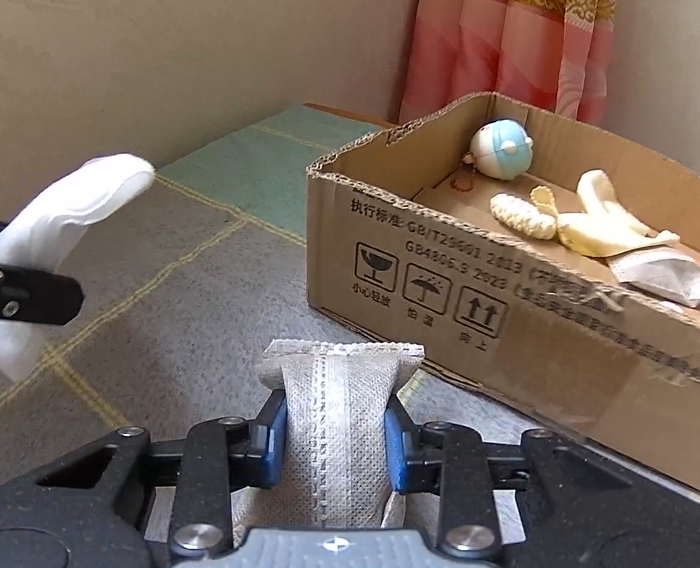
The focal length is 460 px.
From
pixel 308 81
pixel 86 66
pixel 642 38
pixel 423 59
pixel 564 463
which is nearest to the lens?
pixel 564 463

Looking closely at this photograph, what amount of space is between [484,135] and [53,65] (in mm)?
318

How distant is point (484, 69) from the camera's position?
652 mm

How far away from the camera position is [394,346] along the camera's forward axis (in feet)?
0.488

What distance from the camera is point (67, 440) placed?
0.532ft

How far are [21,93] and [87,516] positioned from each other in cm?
29.7

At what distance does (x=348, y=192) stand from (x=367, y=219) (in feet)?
0.044

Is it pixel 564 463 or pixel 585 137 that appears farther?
pixel 585 137

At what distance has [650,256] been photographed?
244mm

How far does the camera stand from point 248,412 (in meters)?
0.187

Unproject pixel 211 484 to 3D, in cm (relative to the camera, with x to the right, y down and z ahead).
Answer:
(-2.3, 3.4, 6.9)

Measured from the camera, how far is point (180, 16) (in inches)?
12.42

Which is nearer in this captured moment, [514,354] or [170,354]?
[514,354]

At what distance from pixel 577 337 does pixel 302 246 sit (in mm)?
173

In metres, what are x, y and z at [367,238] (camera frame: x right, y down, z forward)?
(0.007, -0.019, 0.191)

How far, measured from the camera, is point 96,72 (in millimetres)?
275

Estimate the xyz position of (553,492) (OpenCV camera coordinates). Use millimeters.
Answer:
(34, 34, 66)

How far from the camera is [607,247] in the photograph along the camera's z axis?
262 mm

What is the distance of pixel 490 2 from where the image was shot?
59.1cm

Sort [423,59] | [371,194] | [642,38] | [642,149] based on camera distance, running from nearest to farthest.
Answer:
[371,194] < [642,149] < [423,59] < [642,38]

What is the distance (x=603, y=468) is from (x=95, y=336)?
0.225 m

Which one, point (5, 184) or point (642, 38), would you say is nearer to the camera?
point (5, 184)

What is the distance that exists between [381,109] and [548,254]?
1.741 ft
